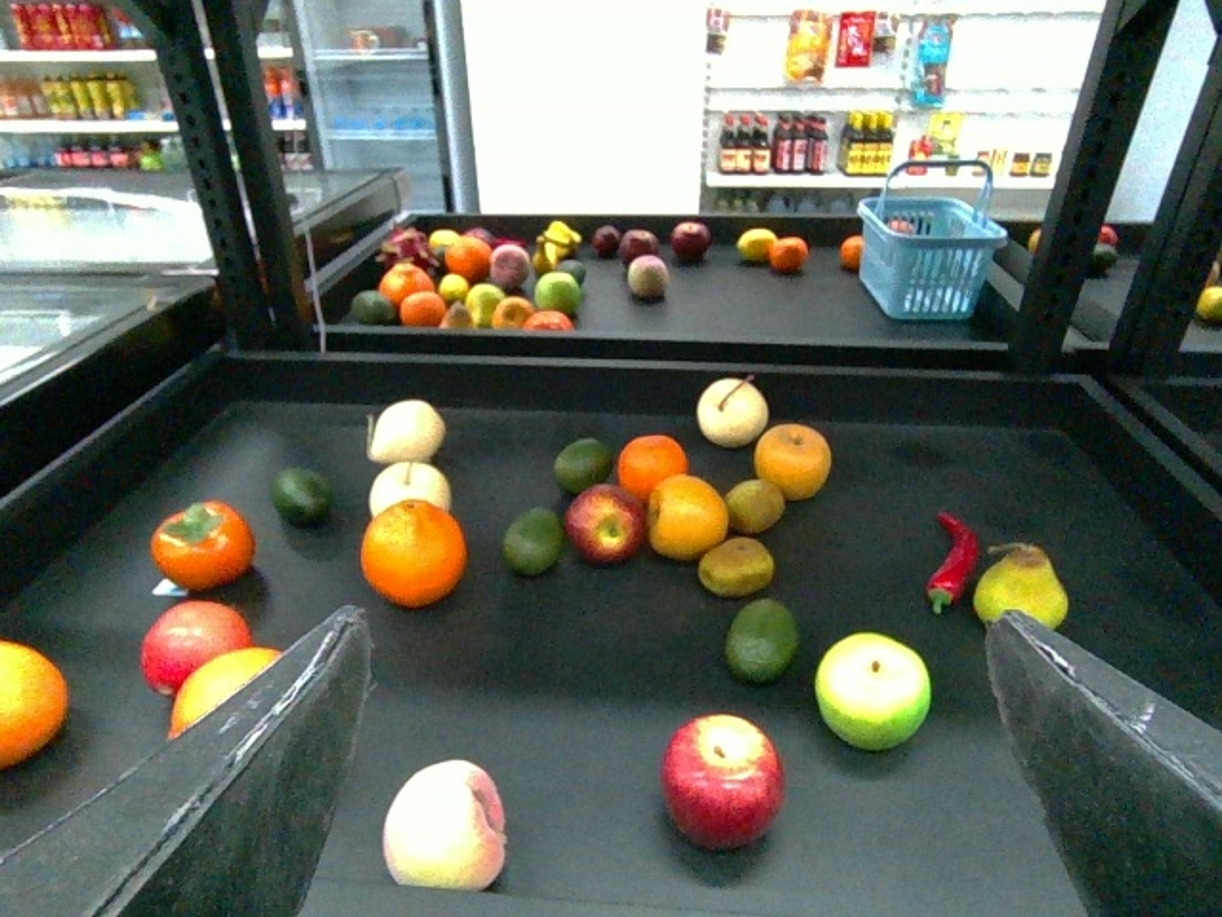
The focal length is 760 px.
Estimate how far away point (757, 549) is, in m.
0.74
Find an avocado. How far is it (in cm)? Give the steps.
Location: (762, 642)
Opposite edges: (742, 681), (780, 604)
Span in the image = sqrt((780 - 742)^2 + (681 - 604)^2) = 86 px
Actual span ≈ 7.2 cm
Depth = focal length * actual span / span in the image = 760 * 7.2 / 86 = 63.6 cm
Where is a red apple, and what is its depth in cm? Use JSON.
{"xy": [606, 522], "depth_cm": 74.7}
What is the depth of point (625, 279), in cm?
157.3
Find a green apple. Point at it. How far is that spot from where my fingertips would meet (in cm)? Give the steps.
Where the fingertips would meet: pixel (670, 638), depth ≈ 10.0 cm
Green apple: pixel (875, 688), depth ≈ 55.8 cm
Ahead = object depth - fingertip depth = 55.8 - 10.0 = 45.8 cm
Right of the fingertips ≈ 18.7 cm
Down from the fingertips ≈ 14.0 cm
Distance = sqrt(ahead^2 + right^2 + down^2) = sqrt(45.8^2 + 18.7^2 + 14.0^2) = 51.4 cm
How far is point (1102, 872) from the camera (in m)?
0.08
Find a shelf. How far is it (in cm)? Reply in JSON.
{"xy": [573, 688], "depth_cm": 63.5}
